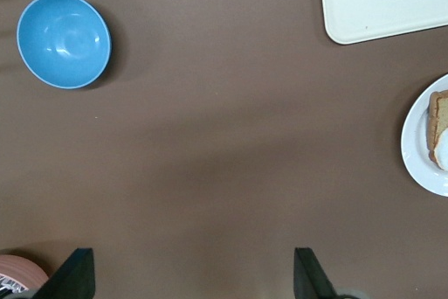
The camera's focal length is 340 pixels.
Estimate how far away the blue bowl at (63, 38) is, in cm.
50.8
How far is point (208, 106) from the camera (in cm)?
56.0
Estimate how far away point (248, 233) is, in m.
0.620
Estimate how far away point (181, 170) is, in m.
0.589
